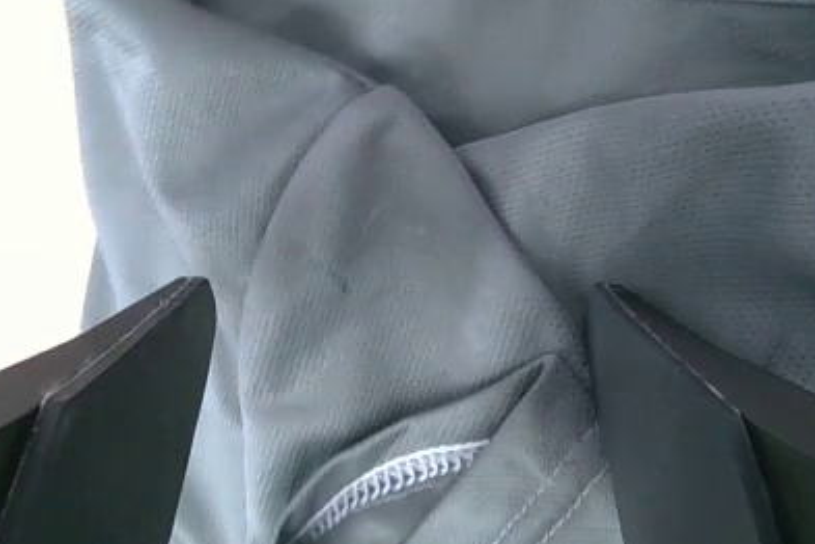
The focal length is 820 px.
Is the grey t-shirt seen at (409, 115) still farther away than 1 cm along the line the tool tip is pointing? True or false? True
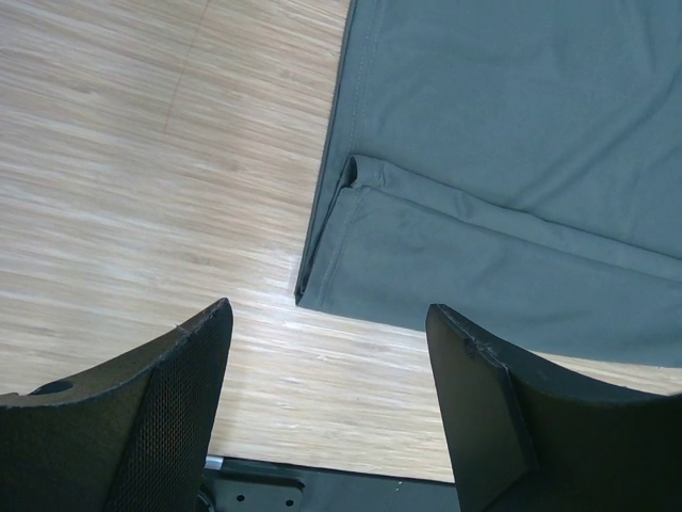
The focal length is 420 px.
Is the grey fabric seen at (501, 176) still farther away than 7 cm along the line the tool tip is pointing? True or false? True
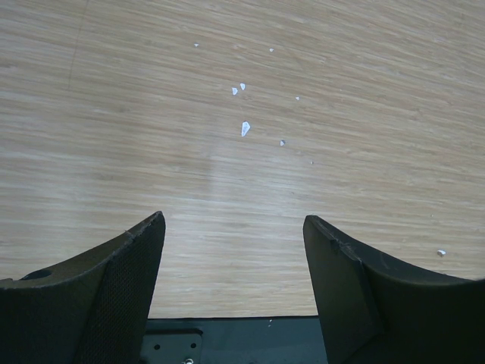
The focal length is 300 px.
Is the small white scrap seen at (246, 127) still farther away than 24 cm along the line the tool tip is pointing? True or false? False
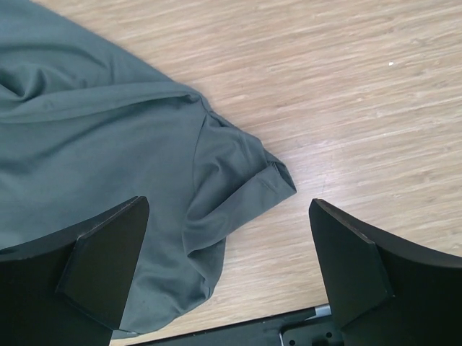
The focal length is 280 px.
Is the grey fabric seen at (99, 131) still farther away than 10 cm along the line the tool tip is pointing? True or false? True
